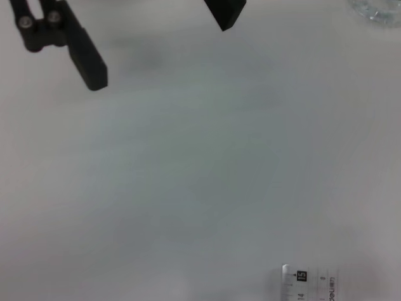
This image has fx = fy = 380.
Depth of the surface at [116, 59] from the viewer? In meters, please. 0.282 meters
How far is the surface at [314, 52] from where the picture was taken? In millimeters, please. 277 millimeters
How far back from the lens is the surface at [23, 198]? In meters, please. 0.243 meters
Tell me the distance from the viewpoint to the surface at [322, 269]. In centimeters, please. 21.6 centimeters
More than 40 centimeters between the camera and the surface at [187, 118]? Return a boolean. false
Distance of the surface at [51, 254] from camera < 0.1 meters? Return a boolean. false
